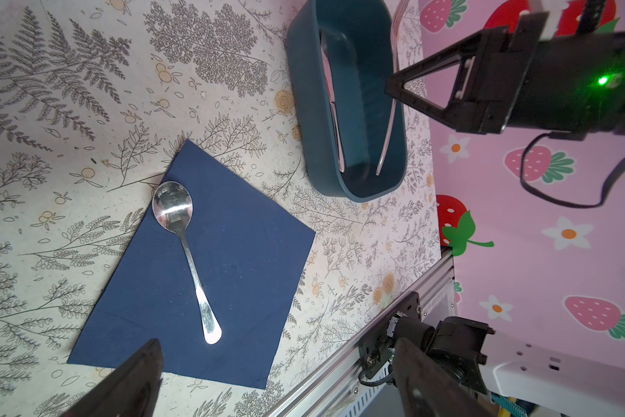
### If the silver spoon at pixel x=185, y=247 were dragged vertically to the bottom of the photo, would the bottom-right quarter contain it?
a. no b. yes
a.

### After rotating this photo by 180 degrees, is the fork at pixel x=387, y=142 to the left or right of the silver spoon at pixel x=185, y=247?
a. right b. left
b.

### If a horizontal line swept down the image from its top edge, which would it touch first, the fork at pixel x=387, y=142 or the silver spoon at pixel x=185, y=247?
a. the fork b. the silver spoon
a.

